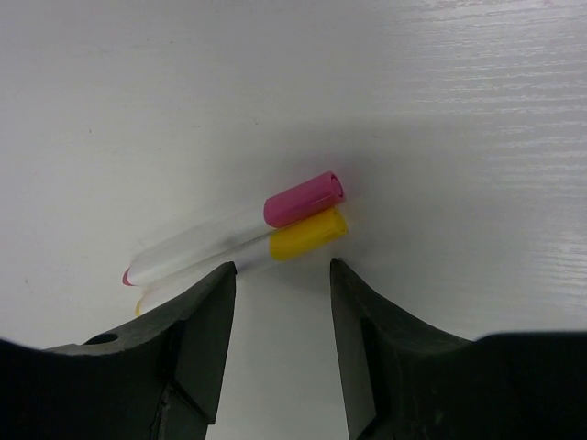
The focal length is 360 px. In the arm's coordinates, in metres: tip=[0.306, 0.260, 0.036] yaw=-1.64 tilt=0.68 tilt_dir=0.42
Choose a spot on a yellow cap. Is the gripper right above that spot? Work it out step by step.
Yellow cap: pixel (325, 226)
Going straight down, the gripper lands at: (287, 264)
Gap right in the picture ~ 0.019 m
Gap up in the picture ~ 0.022 m
Picture right, in the arm's axes = (cos(yaw), sin(yaw)) = (cos(-1.64), sin(-1.64)) = (-0.069, -0.998)
Picture up, in the arm's axes = (-sin(yaw), cos(yaw)) = (0.998, -0.069)
Move = gap right * picture right + gap up * picture up = 0.019 * (-0.069, -0.998) + 0.022 * (0.998, -0.069) = (0.021, -0.020) m
New position = tip + move = (0.306, 0.260) + (0.021, -0.020) = (0.327, 0.240) m
Distance to move = sqrt(0.021**2 + (-0.020)**2) = 0.029 m
Lined up (within 0.02 m)? 0.029 >= 0.02, so no
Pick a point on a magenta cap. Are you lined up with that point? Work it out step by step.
Magenta cap: pixel (321, 192)
Going straight down, the gripper lands at: (287, 264)
Gap right in the picture ~ 0.018 m
Gap up in the picture ~ 0.034 m
Picture right, in the arm's axes = (cos(yaw), sin(yaw)) = (cos(-1.64), sin(-1.64)) = (-0.069, -0.998)
Picture up, in the arm's axes = (-sin(yaw), cos(yaw)) = (0.998, -0.069)
Move = gap right * picture right + gap up * picture up = 0.018 * (-0.069, -0.998) + 0.034 * (0.998, -0.069) = (0.033, -0.020) m
New position = tip + move = (0.306, 0.260) + (0.033, -0.020) = (0.339, 0.240) m
Distance to move = sqrt(0.033**2 + (-0.020)**2) = 0.039 m
Lined up (within 0.02 m)? 0.039 >= 0.02, so no
